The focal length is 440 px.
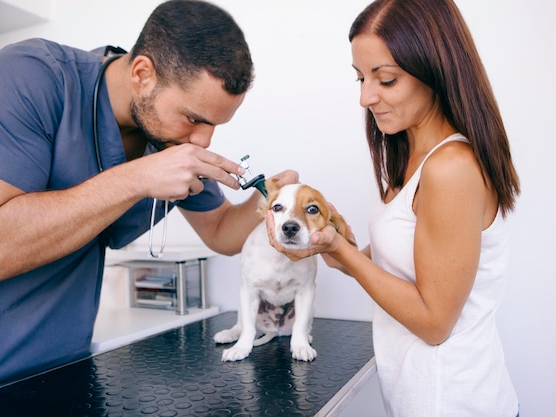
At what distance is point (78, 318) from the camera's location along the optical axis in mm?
1117

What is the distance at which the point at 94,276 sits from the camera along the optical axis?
115 centimetres

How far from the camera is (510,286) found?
54.3 inches

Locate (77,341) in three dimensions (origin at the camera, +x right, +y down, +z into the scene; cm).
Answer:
(-51, 34, 113)

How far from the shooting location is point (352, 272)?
86cm

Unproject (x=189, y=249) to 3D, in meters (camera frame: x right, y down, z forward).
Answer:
(-0.34, 0.16, 1.72)

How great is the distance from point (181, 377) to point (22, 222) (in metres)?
0.49

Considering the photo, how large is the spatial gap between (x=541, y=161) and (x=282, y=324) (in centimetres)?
94

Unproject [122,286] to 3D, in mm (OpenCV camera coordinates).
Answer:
(-692, 347, 1986)

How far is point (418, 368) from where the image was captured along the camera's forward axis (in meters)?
0.82

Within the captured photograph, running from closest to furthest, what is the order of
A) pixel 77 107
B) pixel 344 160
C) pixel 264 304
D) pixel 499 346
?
pixel 499 346
pixel 77 107
pixel 264 304
pixel 344 160

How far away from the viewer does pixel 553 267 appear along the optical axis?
133 centimetres

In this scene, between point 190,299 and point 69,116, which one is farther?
point 190,299

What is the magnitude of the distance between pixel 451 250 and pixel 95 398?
761 mm

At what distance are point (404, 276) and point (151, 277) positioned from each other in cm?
129

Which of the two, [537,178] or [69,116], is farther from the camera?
[537,178]

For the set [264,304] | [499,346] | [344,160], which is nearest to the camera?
[499,346]

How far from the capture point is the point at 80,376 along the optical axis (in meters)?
1.05

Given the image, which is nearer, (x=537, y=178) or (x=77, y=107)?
(x=77, y=107)

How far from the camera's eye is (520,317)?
4.49ft

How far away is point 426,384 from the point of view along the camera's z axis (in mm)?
809

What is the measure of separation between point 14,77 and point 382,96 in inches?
29.1

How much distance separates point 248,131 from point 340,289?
0.72m
